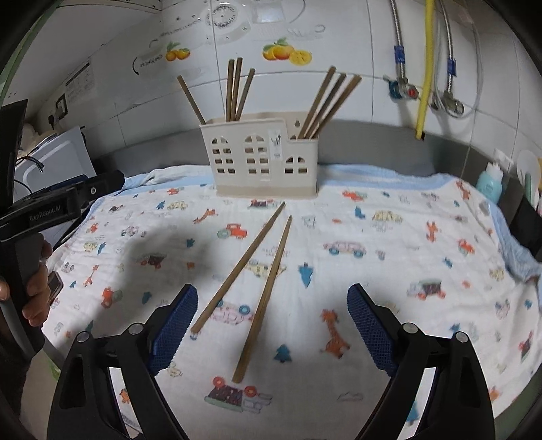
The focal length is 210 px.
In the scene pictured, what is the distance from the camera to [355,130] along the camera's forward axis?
378 millimetres

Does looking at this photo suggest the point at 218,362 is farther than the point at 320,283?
No

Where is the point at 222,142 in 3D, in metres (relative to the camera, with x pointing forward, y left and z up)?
(0.316, 0.079, 0.145)

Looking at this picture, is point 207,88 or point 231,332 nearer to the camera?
point 231,332

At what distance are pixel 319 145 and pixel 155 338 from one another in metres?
0.44

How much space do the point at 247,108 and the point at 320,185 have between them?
23.4cm

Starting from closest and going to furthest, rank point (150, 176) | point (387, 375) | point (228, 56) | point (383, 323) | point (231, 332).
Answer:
1. point (383, 323)
2. point (387, 375)
3. point (231, 332)
4. point (228, 56)
5. point (150, 176)

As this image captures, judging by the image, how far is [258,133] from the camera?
29.1 centimetres

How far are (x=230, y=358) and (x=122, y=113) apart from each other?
631mm

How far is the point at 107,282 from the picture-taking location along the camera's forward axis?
24.1cm

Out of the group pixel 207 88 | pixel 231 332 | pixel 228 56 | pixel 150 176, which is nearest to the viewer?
pixel 231 332

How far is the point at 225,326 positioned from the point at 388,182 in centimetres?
40.9

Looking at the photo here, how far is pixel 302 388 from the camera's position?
0.460ft

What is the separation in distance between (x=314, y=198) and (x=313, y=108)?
162 mm

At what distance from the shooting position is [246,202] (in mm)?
363

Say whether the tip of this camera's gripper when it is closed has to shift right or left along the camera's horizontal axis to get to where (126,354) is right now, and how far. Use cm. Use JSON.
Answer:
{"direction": "left", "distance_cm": 5.4}

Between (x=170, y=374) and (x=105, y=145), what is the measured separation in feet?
2.21

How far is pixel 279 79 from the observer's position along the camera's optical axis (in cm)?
35.0

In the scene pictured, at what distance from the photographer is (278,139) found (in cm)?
29.4

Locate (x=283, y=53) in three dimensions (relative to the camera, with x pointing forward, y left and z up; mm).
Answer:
(310, -25, 359)

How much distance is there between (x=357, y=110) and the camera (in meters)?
0.37

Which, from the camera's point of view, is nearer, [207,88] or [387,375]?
[387,375]

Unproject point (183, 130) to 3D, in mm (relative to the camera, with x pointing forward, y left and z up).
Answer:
(441, 216, 248)

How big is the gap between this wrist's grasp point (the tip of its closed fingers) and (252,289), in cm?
10.6

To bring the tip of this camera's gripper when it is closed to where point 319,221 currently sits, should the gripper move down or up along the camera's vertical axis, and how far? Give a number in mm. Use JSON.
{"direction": "up", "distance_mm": 50}

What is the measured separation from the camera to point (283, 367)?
0.16 m

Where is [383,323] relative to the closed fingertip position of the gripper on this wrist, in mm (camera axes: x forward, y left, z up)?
(-57, -46, -3)
